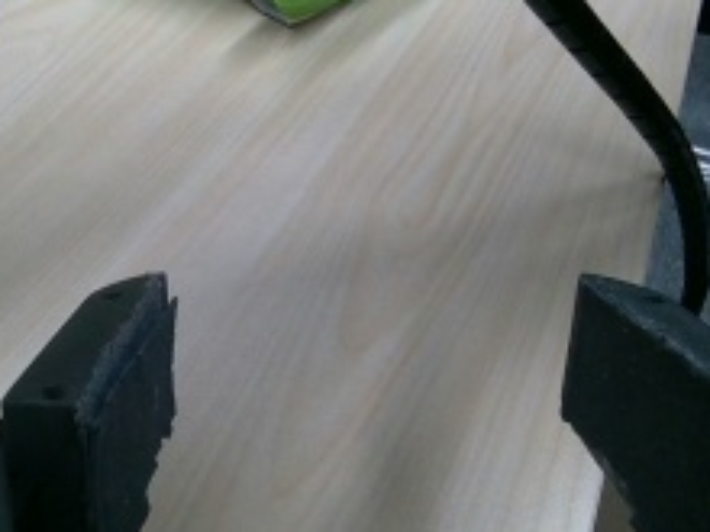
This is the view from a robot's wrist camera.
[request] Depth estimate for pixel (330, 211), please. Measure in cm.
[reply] Looks like 22.0 centimetres.
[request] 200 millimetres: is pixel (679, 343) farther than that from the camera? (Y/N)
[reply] N
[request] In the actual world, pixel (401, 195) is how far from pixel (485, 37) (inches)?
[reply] They're about 4.2 inches apart.
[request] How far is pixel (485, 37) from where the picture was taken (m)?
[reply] The depth is 0.297 metres.
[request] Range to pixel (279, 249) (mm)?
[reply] About 207 millimetres.
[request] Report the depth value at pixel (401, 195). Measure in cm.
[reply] Its depth is about 22.9 centimetres.
